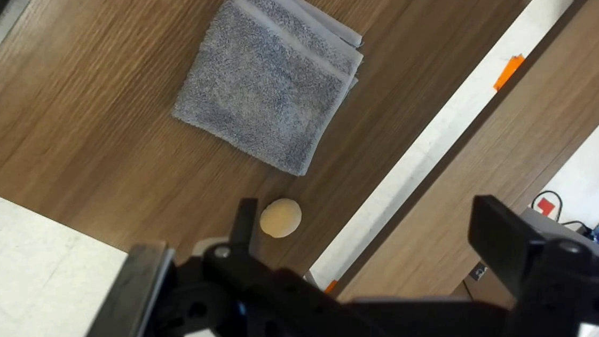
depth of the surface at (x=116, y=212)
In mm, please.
450

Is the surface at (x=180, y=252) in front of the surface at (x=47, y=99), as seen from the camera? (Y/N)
N.

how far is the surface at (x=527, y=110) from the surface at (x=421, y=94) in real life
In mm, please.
135

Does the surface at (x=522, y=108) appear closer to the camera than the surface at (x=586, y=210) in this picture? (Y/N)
Y.

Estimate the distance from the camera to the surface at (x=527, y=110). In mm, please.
413

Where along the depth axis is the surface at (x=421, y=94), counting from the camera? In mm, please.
516

